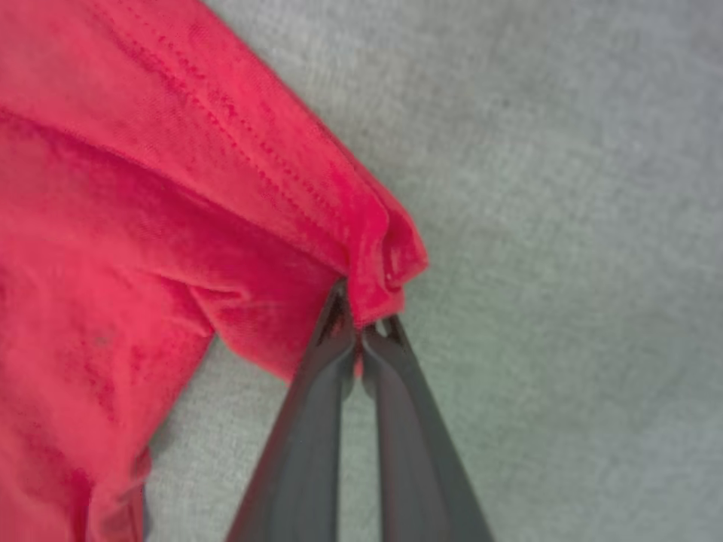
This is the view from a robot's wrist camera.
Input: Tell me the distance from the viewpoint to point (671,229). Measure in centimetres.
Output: 10.2 centimetres.
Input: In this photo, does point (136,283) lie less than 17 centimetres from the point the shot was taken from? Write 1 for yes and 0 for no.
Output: 1
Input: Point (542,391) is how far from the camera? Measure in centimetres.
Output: 11.3 centimetres.
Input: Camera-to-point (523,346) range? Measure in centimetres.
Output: 10.8 centimetres.
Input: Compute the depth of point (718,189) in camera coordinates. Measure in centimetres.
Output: 10.0 centimetres.
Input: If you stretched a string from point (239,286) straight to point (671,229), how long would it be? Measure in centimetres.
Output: 12.0 centimetres.
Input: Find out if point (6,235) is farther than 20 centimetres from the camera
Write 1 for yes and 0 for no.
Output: 0
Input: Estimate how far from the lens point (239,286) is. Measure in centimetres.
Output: 9.5 centimetres.
